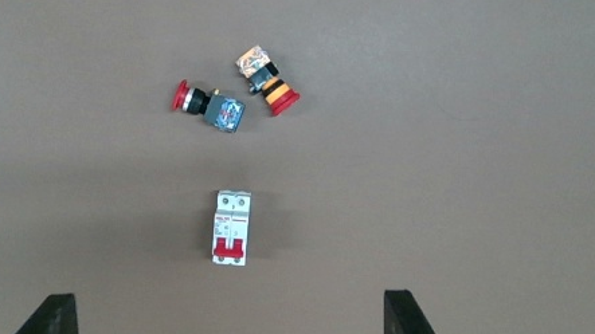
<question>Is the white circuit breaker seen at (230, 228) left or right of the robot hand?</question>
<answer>left</answer>
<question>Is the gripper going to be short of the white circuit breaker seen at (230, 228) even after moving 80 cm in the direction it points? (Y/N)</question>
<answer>N</answer>
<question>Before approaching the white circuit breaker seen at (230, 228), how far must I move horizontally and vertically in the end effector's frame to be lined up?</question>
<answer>left: 2.2 cm / down: 10.6 cm</answer>
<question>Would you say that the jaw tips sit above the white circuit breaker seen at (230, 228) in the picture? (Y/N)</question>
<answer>N</answer>
